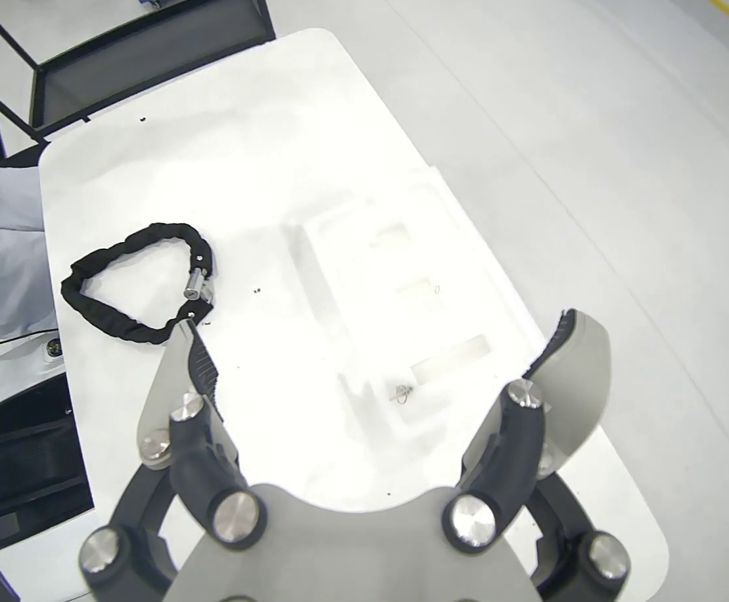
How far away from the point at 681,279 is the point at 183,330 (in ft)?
4.762

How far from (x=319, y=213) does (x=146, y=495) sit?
425mm

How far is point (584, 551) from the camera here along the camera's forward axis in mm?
64

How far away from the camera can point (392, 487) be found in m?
0.354

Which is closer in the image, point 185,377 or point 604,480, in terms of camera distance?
point 185,377

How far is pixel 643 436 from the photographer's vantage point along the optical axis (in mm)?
857

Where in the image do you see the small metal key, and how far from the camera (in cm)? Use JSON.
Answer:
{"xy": [403, 390], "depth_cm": 35.3}

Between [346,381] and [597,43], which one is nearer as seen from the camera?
[346,381]

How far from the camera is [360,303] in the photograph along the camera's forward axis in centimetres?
38.5

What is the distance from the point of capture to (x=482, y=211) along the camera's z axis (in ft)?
3.625

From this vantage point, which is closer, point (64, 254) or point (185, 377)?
point (185, 377)

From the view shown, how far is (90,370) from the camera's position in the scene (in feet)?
1.358

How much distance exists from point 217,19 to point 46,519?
1373mm

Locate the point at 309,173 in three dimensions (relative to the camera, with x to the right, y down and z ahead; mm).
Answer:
(-86, -197, 483)

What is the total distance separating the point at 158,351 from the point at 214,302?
0.097 metres

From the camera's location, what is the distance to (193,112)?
53.2cm

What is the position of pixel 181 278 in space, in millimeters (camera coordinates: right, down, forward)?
(-263, -32, 446)

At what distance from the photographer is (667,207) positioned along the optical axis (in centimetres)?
107.1
